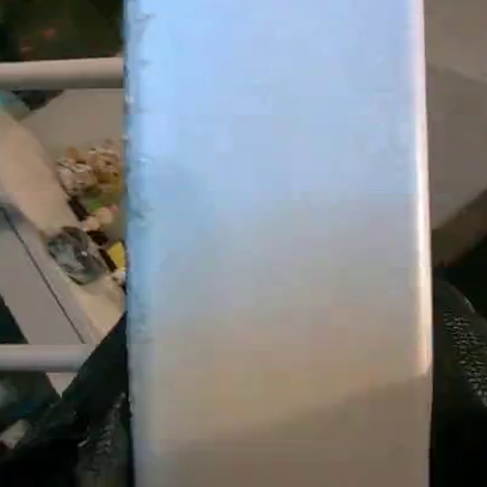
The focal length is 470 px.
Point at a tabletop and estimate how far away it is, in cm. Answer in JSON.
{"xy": [278, 217], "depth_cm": 6.7}
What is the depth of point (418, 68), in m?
0.068
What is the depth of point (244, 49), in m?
0.067
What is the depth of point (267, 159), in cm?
6.7
